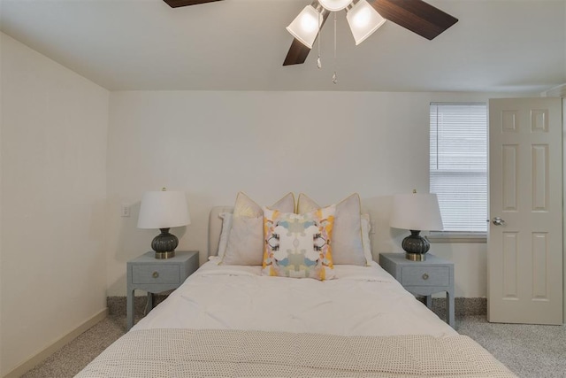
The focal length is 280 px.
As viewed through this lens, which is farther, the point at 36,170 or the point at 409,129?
the point at 409,129

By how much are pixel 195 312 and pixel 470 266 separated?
8.80ft

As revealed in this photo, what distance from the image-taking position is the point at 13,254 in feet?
6.20

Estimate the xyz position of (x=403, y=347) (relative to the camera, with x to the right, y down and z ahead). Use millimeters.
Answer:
(441, 579, 1040)

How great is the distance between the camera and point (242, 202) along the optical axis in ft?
8.23

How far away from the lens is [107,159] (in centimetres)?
282

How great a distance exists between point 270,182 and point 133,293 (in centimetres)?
153

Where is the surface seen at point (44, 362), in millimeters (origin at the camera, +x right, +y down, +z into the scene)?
(-1715, 1247, 2047)

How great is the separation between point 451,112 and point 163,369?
3.14 meters

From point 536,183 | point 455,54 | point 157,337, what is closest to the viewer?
point 157,337

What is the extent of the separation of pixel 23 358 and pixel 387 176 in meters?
3.20

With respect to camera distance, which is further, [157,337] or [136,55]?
[136,55]

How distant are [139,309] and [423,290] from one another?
2636 millimetres

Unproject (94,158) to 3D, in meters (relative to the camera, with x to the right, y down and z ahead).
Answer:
(-1.77, -0.29, 2.66)

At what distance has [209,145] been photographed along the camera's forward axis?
2.83 metres

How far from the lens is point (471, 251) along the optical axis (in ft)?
9.19

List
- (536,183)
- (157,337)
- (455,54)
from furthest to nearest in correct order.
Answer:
(536,183), (455,54), (157,337)

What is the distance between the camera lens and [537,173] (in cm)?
261

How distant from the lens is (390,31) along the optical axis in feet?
5.68

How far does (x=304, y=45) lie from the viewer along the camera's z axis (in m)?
1.51

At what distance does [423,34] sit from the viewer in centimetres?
140

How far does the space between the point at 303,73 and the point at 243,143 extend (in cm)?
88

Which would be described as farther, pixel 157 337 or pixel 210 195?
pixel 210 195
